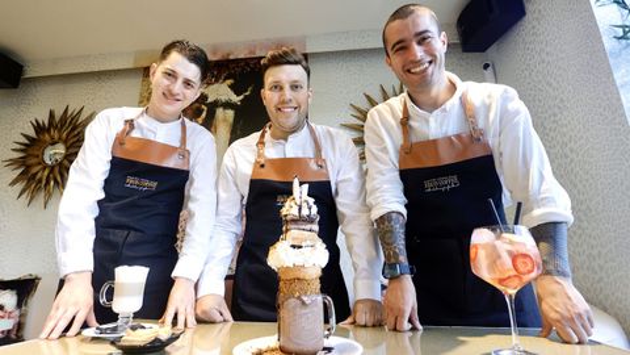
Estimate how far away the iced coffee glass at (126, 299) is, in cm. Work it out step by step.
Edge pixels: (127, 265), (114, 333)
True span ≈ 20.3 cm
Span in pixels = sqrt((127 - 114)^2 + (333 - 265)^2) = 69 px
Focal length ≈ 340 px
Distance from the camera = focal length * true span / span in pixels = 340 * 20.3 / 69 = 100.0 cm
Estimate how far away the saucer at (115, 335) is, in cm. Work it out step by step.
Edge pixels: (84, 337), (156, 323)
True span ≈ 19.1 cm
Span in pixels = sqrt((156 - 84)^2 + (337 - 323)^2) = 73 px
Distance from the camera = focal length * true span / span in pixels = 340 * 19.1 / 73 = 89.0 cm
